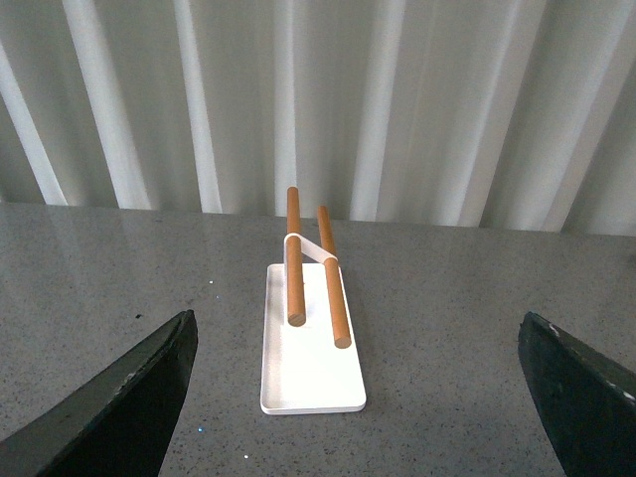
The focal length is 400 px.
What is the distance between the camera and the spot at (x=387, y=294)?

The camera is 55.1 cm from the spot at (x=387, y=294).

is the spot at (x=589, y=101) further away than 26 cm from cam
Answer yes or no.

Yes.

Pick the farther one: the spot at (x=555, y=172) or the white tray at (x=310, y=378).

Farther: the spot at (x=555, y=172)

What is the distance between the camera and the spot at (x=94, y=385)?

It's roughly 7.1 cm from the lens.

